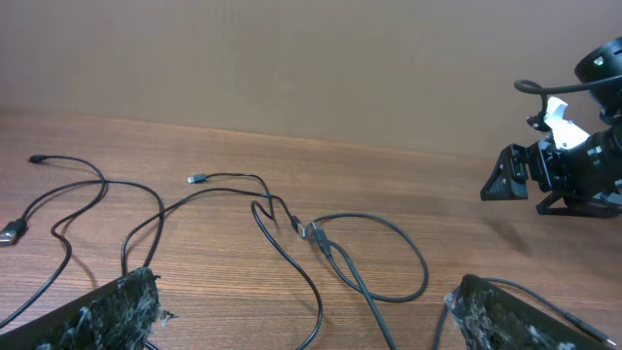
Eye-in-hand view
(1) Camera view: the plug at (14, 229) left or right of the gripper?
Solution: From what I can see, left.
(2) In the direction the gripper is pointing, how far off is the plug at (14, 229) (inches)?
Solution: I'd say 7.2 inches.
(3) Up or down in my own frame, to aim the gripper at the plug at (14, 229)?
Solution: You'd move down.
